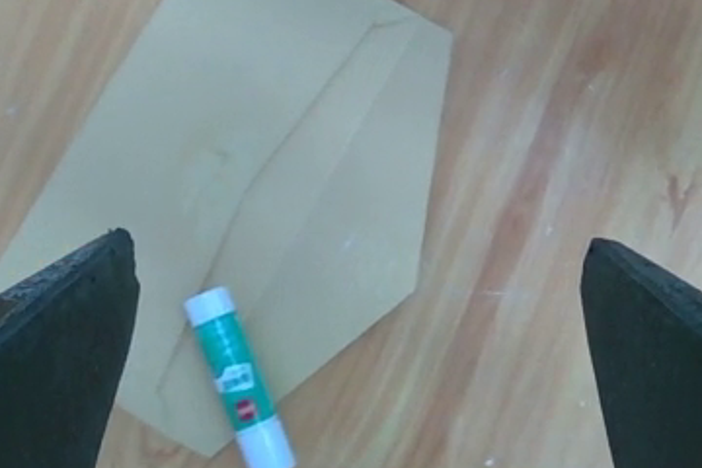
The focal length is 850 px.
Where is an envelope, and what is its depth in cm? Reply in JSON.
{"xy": [250, 155], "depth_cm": 38.4}
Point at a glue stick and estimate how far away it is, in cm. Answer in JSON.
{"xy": [209, 307], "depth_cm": 35.9}
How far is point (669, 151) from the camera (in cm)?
38.3
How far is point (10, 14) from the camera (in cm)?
39.8
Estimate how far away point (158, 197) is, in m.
0.383
